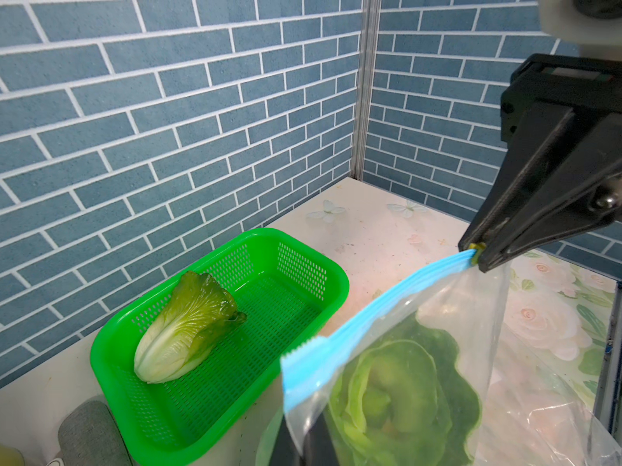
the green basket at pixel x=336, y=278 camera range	45 cm
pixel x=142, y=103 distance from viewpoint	43 cm
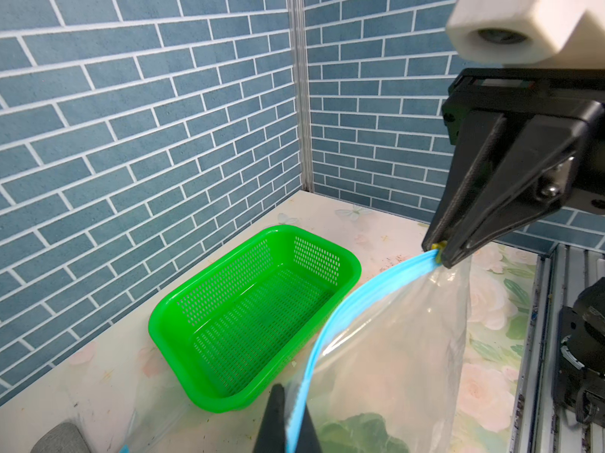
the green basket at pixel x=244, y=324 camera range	52 cm
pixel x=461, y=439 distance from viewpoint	36 cm
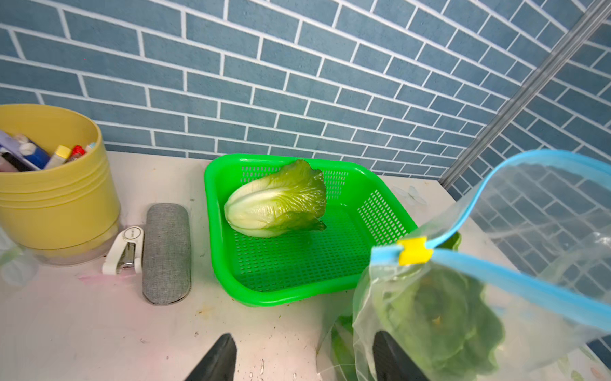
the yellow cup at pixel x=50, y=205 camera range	23 cm
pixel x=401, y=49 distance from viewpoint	51 cm
